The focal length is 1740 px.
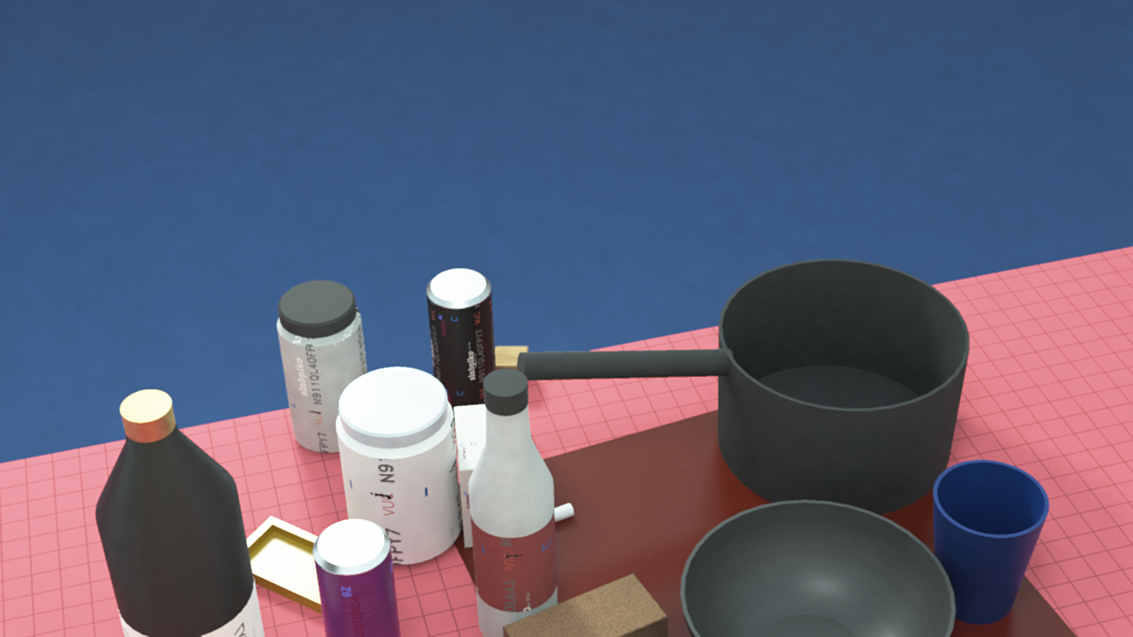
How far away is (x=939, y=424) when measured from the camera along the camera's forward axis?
1367mm

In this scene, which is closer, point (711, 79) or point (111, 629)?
point (111, 629)

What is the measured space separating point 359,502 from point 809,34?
2.60 metres

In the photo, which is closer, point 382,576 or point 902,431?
point 382,576

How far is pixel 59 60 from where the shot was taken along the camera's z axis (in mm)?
3700

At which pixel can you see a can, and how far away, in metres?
(461, 334), 1.429 metres

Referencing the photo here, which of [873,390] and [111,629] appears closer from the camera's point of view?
[111,629]

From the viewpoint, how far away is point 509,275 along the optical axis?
3044 mm

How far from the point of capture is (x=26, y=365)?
112.98 inches

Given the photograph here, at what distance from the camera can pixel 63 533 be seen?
140.0cm

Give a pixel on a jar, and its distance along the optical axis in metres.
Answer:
(319,357), 1.400 metres

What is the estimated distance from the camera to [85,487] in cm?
144.3

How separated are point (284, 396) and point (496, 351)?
1.33 m

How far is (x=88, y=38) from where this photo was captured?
3777mm

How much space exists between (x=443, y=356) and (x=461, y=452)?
132 millimetres

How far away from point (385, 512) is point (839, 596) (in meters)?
0.35

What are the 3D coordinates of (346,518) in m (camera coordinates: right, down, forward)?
(-0.178, 0.161, 1.407)

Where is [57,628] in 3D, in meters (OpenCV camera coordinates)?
(-0.385, 0.235, 1.317)

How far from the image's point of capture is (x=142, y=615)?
1.09 metres
